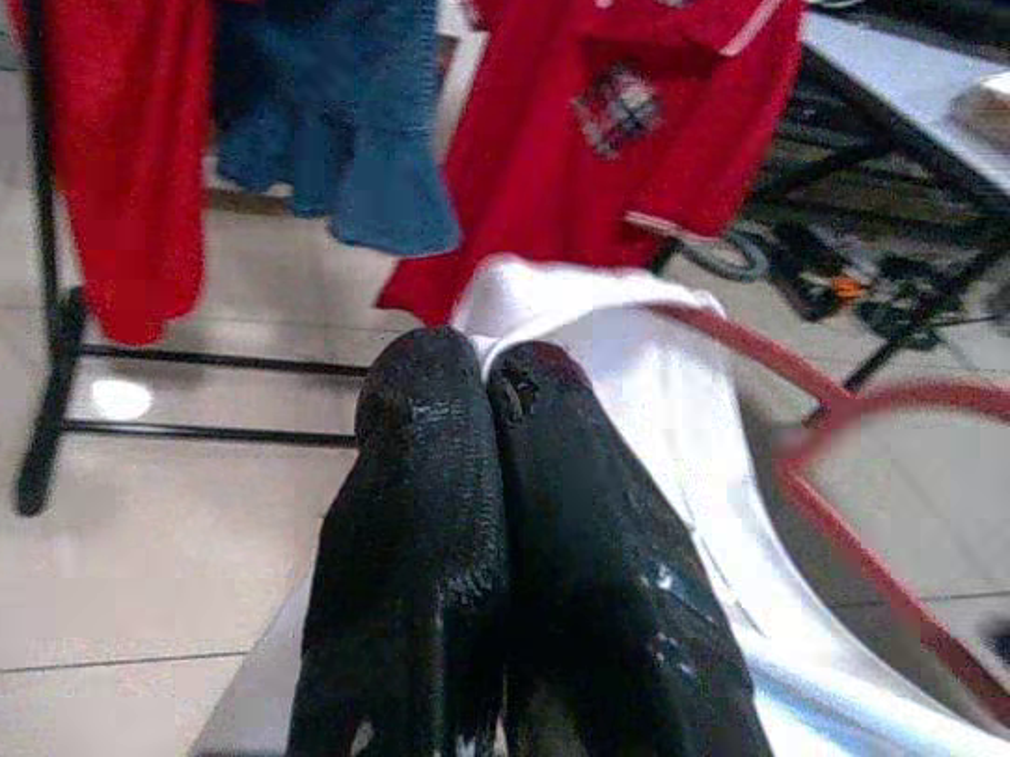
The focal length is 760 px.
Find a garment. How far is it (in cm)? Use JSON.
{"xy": [627, 103], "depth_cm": 78.9}
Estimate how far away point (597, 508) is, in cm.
6.3
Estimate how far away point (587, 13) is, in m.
0.764
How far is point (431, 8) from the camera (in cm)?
61.3
